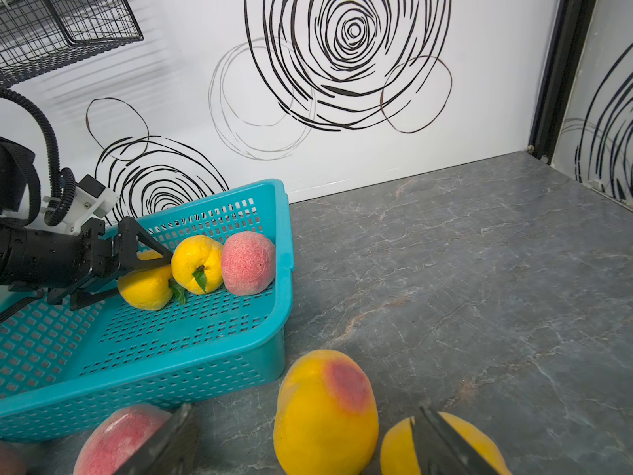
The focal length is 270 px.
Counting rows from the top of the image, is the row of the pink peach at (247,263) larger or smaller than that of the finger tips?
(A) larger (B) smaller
(B) smaller
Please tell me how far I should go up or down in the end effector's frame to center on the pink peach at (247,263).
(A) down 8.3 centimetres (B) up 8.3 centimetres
(A) down 8.3 centimetres
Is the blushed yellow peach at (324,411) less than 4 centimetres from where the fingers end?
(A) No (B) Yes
(A) No
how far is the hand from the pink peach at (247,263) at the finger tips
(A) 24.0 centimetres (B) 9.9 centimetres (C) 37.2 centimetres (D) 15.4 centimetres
(A) 24.0 centimetres
